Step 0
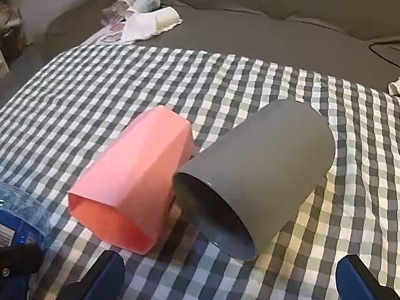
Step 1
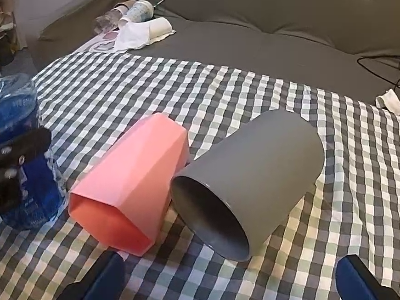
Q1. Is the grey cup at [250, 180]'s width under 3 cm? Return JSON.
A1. {"value": false}

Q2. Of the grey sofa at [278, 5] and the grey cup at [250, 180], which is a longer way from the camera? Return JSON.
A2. {"value": "grey sofa"}

